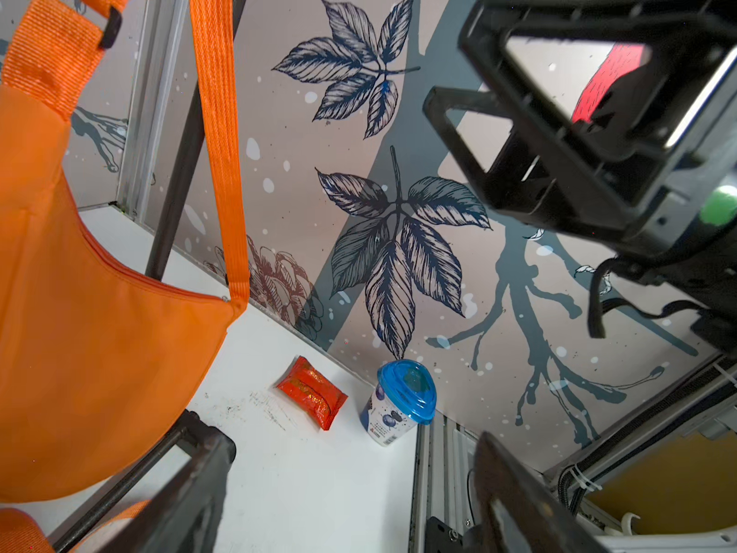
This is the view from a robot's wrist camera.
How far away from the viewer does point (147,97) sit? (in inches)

21.0 inches

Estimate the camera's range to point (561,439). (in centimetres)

60.8 centimetres

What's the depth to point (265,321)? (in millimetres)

563 millimetres

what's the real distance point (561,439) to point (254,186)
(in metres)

0.719 metres

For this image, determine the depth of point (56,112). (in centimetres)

13.6 centimetres

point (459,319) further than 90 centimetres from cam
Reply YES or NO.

NO

